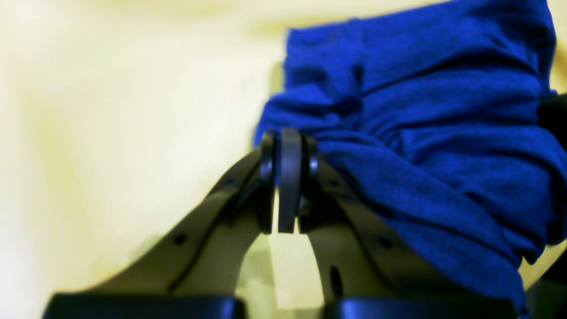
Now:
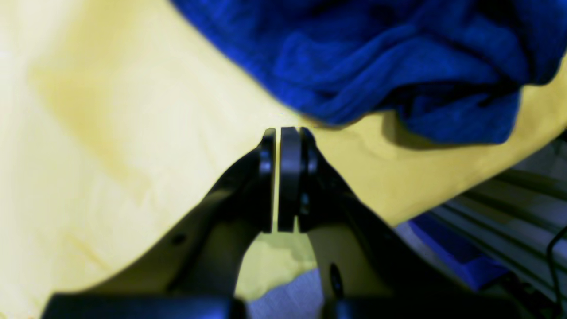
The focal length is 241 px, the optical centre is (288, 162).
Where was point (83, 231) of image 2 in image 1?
out of view
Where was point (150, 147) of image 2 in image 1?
out of view
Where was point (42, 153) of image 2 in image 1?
out of view
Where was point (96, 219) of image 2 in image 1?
out of view
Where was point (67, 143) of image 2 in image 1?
out of view
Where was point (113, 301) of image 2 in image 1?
on the gripper
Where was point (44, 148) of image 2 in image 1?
out of view
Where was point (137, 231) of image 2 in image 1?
out of view
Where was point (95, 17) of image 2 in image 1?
[149, 234]
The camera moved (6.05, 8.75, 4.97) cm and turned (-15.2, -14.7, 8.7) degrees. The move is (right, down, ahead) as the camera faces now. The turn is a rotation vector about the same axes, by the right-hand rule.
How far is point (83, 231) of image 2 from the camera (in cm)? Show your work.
In image 1: out of view, so can't triangulate
Depth ≈ 15.0 cm
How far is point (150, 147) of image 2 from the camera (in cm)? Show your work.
In image 1: out of view, so can't triangulate
Depth ≈ 13.7 cm
